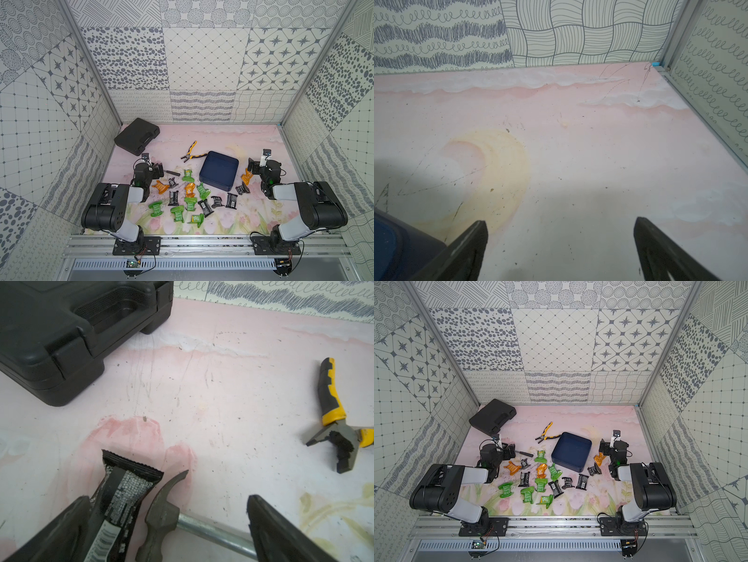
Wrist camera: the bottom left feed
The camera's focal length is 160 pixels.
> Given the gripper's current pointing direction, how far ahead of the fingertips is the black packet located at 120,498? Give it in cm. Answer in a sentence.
In the gripper's forward direction, the gap from the tips to the black packet located at 120,498 measures 1.6 cm.
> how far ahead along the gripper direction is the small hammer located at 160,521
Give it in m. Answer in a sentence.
The small hammer located at 160,521 lies ahead of the gripper tips, along the gripper axis, by 0.009 m.
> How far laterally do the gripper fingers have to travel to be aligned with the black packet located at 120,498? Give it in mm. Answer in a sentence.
The arm's lateral step to align the jaws with the black packet located at 120,498 is 35 mm to the left.
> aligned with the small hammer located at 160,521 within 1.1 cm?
no
